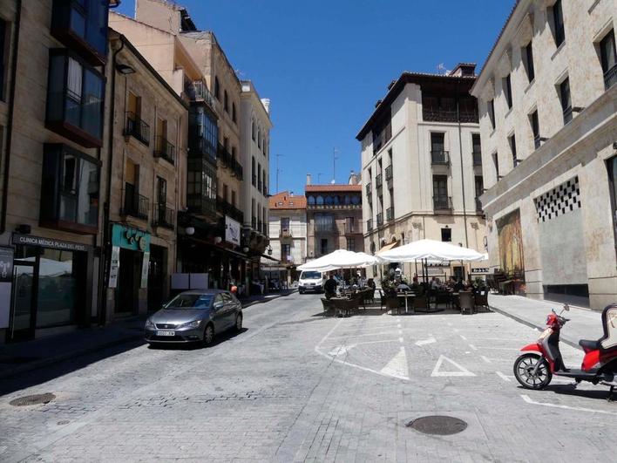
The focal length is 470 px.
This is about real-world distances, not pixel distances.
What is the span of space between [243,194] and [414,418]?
32.8 m

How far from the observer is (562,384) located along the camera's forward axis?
712 centimetres

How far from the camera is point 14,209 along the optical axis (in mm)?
12703

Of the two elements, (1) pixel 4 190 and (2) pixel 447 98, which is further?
(2) pixel 447 98

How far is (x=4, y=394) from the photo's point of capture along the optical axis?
7.24 metres

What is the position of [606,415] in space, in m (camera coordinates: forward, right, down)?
(5.51, 3.50, 2.16)

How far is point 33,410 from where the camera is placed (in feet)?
20.6

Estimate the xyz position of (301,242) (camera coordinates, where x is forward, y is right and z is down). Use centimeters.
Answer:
(6681, -106, 162)

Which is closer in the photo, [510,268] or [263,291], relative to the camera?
[510,268]

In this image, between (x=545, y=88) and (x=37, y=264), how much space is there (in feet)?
64.8

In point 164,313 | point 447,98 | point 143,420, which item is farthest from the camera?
point 447,98

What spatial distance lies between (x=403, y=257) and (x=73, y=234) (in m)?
11.9

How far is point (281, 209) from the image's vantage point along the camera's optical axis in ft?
221

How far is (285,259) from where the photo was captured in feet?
217

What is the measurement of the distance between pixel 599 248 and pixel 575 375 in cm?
1034

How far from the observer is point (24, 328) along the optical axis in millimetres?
13109

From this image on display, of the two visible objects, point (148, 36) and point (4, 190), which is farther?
point (148, 36)

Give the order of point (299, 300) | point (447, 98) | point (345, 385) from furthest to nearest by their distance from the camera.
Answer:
point (447, 98) → point (299, 300) → point (345, 385)

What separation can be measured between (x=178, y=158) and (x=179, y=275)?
609cm

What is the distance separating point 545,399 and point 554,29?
1738cm

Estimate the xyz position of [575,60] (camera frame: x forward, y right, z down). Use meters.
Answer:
(16.28, 9.30, -5.94)

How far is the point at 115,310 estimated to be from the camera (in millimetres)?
18484

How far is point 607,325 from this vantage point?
624 cm
